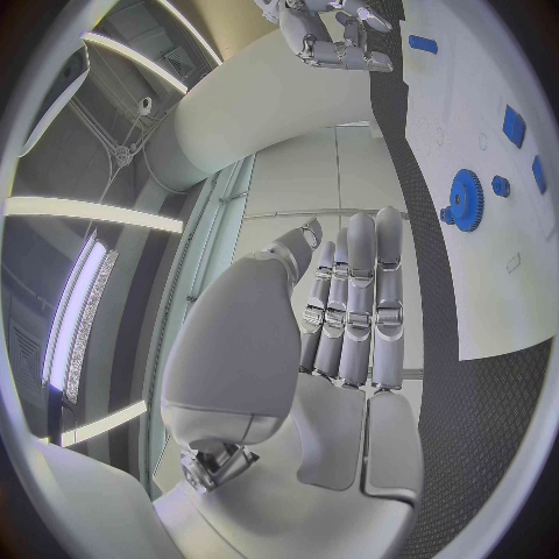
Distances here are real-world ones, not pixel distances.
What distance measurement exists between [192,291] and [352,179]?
1.865 m

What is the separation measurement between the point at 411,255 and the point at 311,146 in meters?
1.225

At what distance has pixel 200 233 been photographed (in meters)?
1.747

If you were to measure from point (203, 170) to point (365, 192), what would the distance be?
1.702m

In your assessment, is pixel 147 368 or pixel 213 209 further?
pixel 213 209

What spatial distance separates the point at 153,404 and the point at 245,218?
1.780 m

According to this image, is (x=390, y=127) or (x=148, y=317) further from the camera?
(x=148, y=317)

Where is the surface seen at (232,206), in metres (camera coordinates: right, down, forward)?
(-0.626, -0.744, 1.843)

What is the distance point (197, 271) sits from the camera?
1.730m

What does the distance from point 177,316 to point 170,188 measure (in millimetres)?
1307

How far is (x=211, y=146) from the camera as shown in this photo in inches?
50.61

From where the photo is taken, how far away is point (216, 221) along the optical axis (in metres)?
1.889

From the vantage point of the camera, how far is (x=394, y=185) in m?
0.976

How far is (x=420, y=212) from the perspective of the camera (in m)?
0.257

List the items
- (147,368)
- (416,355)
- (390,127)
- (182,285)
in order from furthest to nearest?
(182,285) > (147,368) > (416,355) > (390,127)

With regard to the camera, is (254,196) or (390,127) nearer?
(390,127)

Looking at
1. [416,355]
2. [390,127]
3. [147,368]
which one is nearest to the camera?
[390,127]

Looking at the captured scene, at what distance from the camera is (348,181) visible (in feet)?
3.711

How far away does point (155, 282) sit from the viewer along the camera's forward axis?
1.366 m

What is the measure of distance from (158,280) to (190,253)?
1.407 feet

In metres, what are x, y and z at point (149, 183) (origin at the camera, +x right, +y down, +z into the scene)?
(-1.556, -0.918, 1.342)

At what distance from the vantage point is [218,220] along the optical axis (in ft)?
6.169

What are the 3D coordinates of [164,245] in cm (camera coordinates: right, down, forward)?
(-133.6, -32.8, 149.9)
